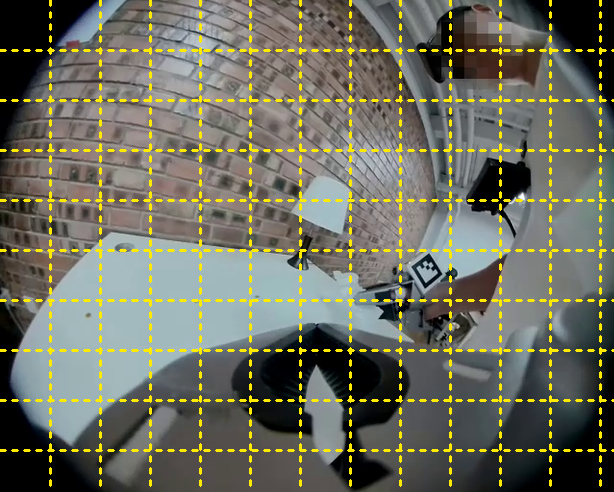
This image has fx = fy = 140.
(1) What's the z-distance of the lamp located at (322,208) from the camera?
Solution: Around 48.3 cm.
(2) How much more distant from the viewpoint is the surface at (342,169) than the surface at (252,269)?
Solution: Around 24.9 cm.
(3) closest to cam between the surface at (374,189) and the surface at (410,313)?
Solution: The surface at (410,313).
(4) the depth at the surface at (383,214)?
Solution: Around 112.9 cm.
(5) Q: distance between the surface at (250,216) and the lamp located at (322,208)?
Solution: Around 27.3 cm.
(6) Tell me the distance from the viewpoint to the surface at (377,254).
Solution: Around 137.0 cm.
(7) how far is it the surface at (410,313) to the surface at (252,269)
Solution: Around 43.3 cm.
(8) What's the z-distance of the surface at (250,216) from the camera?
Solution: Around 52.2 cm.
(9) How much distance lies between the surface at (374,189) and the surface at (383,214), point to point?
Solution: Around 29.5 cm.
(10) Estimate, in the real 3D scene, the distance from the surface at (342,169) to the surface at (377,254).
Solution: Around 95.8 cm.
